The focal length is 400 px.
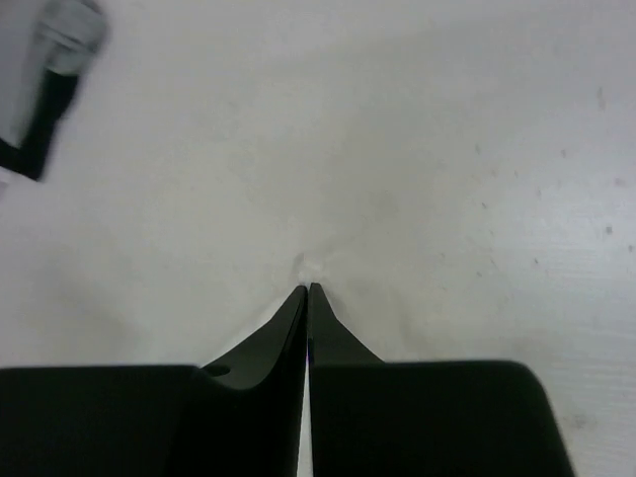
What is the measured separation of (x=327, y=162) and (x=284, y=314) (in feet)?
0.765

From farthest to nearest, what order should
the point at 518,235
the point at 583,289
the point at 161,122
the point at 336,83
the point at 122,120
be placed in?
the point at 122,120 > the point at 161,122 > the point at 336,83 > the point at 518,235 > the point at 583,289

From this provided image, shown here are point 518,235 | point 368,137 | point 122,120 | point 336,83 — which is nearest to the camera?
point 518,235

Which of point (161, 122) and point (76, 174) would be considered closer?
point (161, 122)

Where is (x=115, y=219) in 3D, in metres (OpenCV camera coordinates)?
(-0.228, -0.022, 0.449)

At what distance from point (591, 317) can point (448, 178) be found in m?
0.124

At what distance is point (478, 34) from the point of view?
0.284 metres

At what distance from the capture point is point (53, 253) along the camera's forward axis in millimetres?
499

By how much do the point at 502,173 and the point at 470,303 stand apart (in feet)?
0.293

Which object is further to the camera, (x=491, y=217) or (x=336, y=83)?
(x=336, y=83)

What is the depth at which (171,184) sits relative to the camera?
41.3 centimetres

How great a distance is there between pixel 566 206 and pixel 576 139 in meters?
0.043

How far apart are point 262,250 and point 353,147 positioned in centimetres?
11.7

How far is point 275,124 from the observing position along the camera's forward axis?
35.9 cm

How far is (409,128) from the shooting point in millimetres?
299

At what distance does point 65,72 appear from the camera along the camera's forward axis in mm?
504

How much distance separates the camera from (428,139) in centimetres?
29.1

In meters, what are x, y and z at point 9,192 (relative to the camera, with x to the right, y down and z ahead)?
(-0.443, -0.065, 0.570)

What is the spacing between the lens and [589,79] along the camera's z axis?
0.247 metres

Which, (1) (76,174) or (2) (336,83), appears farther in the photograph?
(1) (76,174)

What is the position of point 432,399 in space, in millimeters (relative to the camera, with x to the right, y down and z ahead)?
(9, 13, 32)

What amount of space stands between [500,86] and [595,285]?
144 millimetres

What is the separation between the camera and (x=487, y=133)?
27.2 cm
